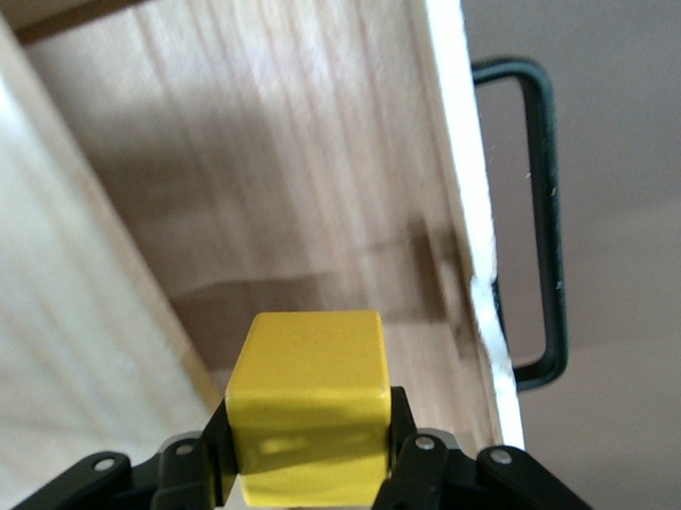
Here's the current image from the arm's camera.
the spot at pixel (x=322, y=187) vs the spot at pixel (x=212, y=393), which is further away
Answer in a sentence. The spot at pixel (x=212, y=393) is the farther one.
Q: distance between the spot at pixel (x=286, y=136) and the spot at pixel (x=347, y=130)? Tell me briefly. Somewhere around 2.7 cm.
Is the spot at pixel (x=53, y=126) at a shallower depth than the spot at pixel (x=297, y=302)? yes
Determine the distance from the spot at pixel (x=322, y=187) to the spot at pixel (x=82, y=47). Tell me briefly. approx 11.3 cm
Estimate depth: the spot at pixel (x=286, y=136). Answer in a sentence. The depth is 17.9 cm.
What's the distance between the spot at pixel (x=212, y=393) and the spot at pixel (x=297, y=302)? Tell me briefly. 6.8 cm or so.
